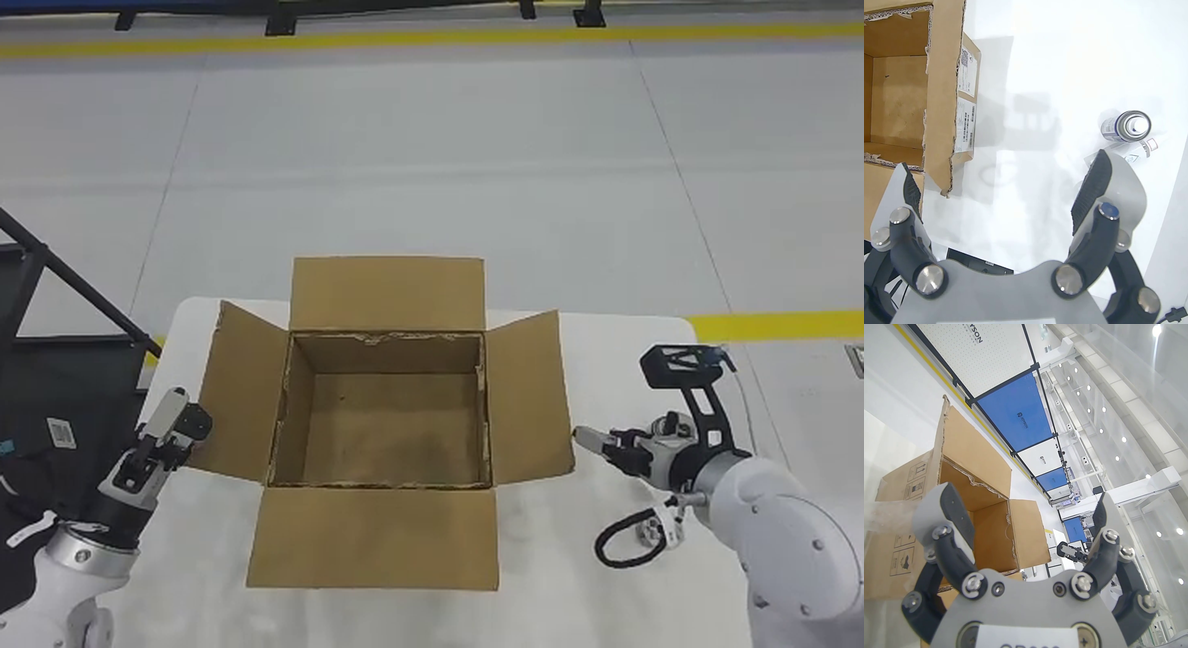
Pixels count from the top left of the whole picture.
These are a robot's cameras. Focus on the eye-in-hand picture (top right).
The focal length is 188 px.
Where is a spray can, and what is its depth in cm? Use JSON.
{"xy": [1130, 126], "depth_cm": 24.4}
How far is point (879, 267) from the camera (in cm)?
7.3
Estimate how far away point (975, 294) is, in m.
0.05
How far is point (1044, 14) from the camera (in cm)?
35.7
